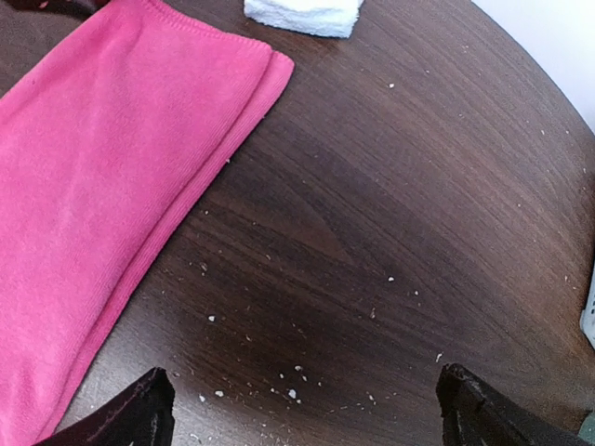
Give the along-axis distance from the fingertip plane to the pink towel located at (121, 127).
approx. 0.093 metres
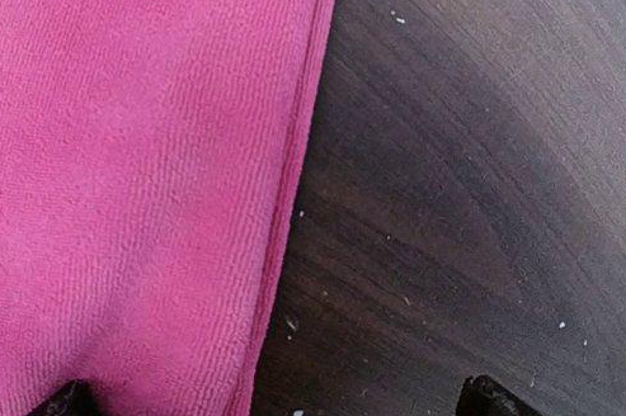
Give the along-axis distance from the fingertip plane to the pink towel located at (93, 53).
approx. 0.036 metres
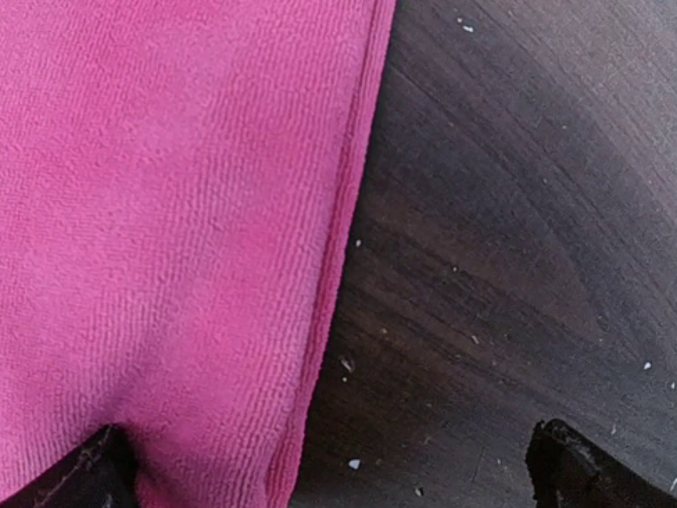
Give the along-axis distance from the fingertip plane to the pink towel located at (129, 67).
approx. 0.034 metres
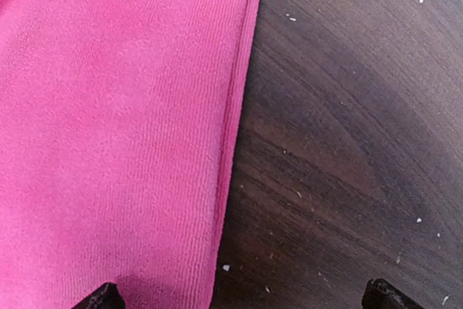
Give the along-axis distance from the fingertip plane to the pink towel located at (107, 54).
approx. 0.051 metres
